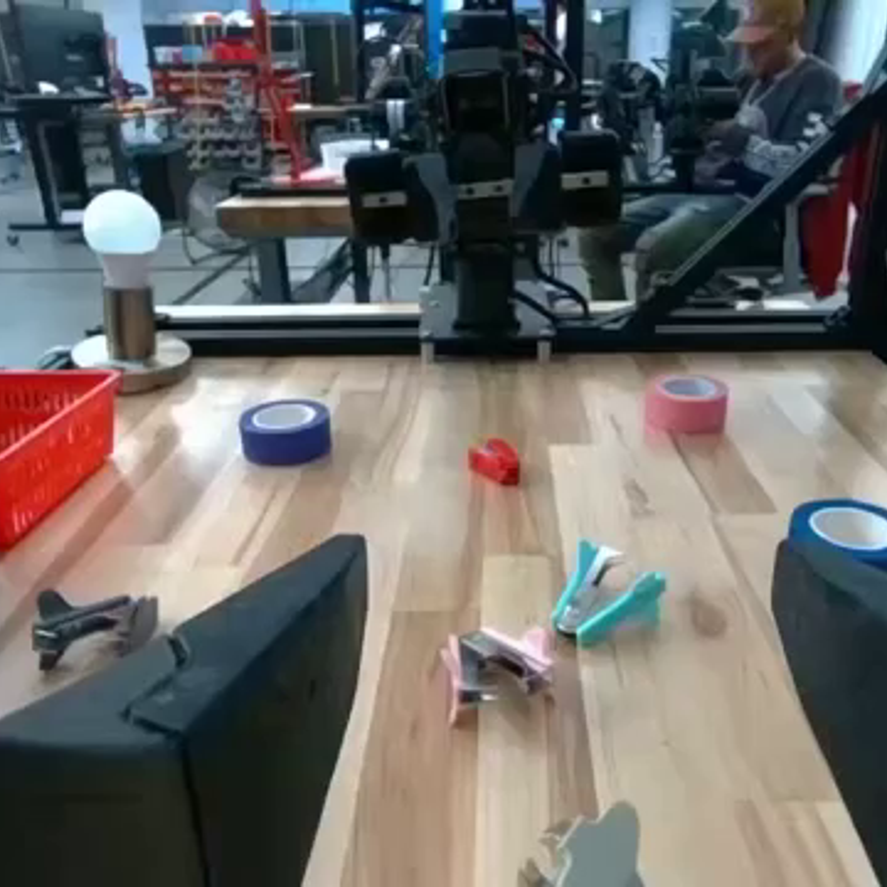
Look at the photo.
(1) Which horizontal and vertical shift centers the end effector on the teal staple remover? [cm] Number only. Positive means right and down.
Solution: (2.9, 14.9)
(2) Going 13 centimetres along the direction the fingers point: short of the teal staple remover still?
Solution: yes
